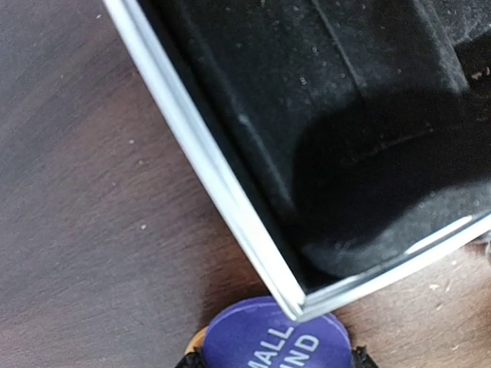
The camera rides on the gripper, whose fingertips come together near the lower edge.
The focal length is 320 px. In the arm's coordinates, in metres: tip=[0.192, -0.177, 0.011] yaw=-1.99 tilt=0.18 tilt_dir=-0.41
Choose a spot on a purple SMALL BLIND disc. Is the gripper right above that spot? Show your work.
Purple SMALL BLIND disc: at (268, 360)
Where the gripper would land: (276, 367)
Offset right in the image: about -0.003 m
Offset up in the image: about 0.009 m
Image right, in the arm's axes = (cos(yaw), sin(yaw)) = (cos(-1.99), sin(-1.99)) = (-0.407, -0.913)
Image up, in the arm's axes = (-sin(yaw), cos(yaw)) = (0.913, -0.407)
Move = offset right * image right + offset up * image up = -0.003 * (-0.407, -0.913) + 0.009 * (0.913, -0.407) = (0.009, -0.001) m
Target = tip + move = (0.192, -0.177) + (0.009, -0.001) = (0.201, -0.178) m
Length of the move = sqrt(0.009^2 + (-0.001)^2) = 0.009 m
Lined up (within 0.02 m)? 0.009 < 0.02, so yes
